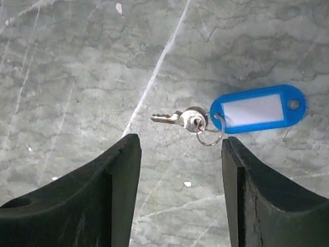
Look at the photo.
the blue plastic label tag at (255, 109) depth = 16.5 cm
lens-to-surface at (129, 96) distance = 19.5 cm
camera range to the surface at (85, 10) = 18.5 cm
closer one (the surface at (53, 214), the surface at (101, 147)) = the surface at (53, 214)
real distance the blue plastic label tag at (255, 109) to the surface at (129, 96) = 7.3 cm
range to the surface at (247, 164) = 10.3 cm
